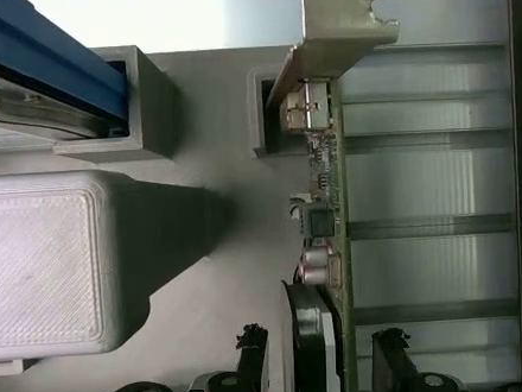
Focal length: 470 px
pixel (x=390, y=319) depth estimate = 21.5 cm
estimated depth of pixel (x=127, y=89) = 17.5 cm
distance from camera to the gpu at (x=324, y=217) = 13.9 cm
pixel (x=198, y=62) or pixel (x=90, y=80) in front = pixel (x=90, y=80)
camera range to pixel (x=230, y=205) = 21.6 cm
pixel (x=45, y=154) z distance from camera = 21.5 cm
pixel (x=476, y=372) observed depth = 21.2 cm
the gpu at (x=324, y=217) distance from pixel (x=45, y=154) = 14.0 cm
